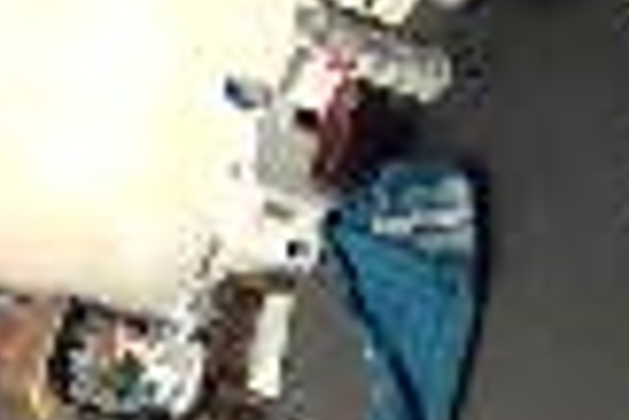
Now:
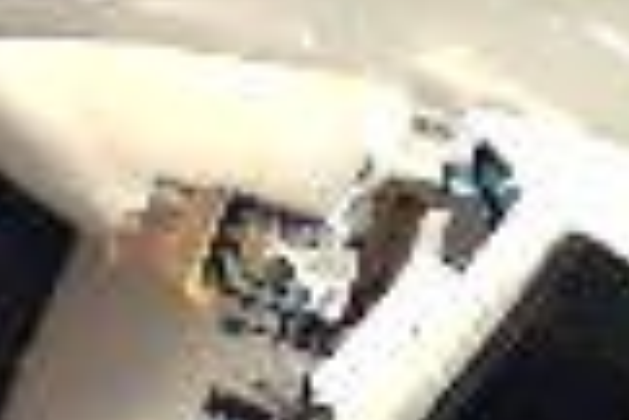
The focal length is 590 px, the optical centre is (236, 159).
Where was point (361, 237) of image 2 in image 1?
[205, 330]
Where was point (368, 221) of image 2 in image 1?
[213, 313]
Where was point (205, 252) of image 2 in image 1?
[45, 361]
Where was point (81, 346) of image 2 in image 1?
out of view
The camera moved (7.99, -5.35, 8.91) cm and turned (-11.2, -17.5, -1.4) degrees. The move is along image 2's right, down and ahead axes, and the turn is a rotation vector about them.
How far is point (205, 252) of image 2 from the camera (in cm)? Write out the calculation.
Match in image 1: (45, 361)
Lens distortion: too large to triangulate
Estimated depth: about 258.8 cm
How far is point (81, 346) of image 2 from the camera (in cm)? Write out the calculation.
Match in image 1: out of view, so can't triangulate
Estimated depth: about 549.5 cm
